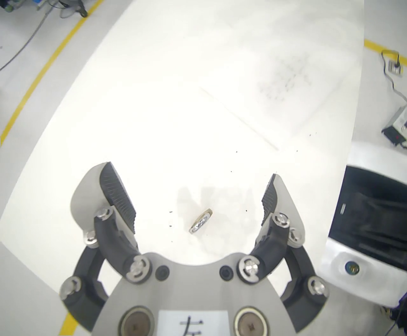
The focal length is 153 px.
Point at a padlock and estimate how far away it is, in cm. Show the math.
Location: (200, 220)
Edge pixels: (189, 232), (211, 210)
Size in pixels = √((211 - 189)² + (232 - 210)²) = 31 px
Physical size ≈ 5.0 cm
Depth = focal length · physical size / size in pixels = 153 · 5.0 / 31 = 24.7 cm
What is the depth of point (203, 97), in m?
0.30
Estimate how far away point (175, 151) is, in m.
0.28
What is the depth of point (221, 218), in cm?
25.5
